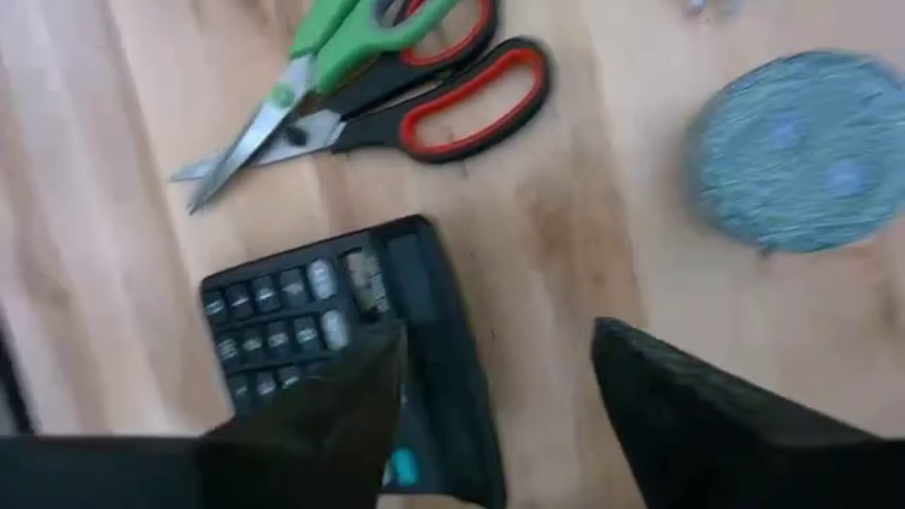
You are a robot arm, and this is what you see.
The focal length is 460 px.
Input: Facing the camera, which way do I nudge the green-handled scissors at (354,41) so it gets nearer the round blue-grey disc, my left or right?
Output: left
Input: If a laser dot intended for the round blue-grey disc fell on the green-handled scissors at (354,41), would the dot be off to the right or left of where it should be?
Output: left
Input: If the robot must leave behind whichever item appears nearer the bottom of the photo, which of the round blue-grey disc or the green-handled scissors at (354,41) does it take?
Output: the green-handled scissors
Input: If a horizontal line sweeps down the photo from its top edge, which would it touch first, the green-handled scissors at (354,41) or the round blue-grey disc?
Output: the green-handled scissors
